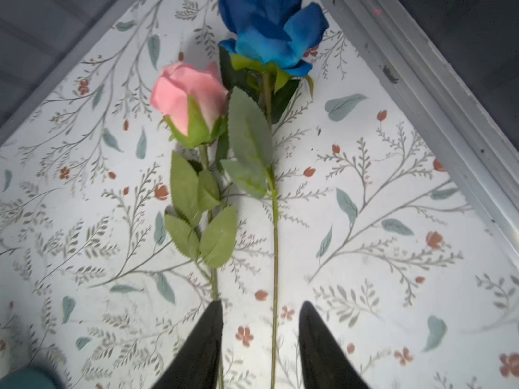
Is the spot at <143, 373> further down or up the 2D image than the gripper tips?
down
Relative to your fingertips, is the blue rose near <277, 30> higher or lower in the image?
higher
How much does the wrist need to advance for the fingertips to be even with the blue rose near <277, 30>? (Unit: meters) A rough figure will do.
0.10m
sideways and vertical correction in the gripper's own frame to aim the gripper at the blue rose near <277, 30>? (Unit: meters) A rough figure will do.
right 0.01m / up 0.11m
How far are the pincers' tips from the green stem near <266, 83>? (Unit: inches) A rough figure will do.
5in
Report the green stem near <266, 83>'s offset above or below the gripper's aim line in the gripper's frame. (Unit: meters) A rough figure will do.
up 0.08m
